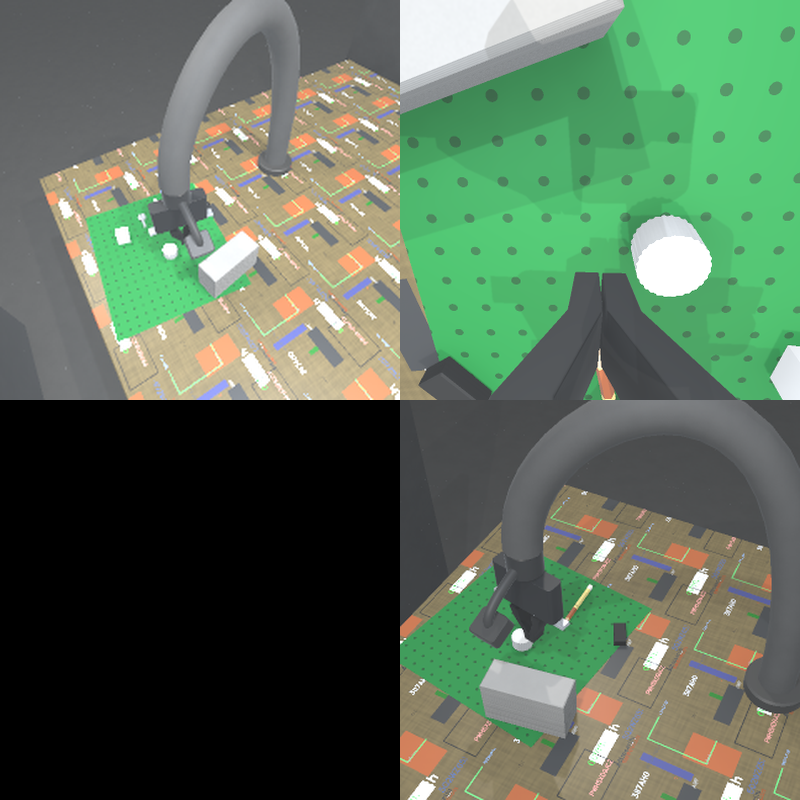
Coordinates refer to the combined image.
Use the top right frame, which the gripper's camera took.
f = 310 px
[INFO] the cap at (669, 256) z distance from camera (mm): 131
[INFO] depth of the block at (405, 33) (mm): 45
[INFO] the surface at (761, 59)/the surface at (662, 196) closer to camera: surface at (761, 59)
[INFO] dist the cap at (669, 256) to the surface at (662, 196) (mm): 26
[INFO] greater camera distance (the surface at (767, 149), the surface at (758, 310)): surface at (758, 310)
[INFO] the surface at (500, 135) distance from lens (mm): 125
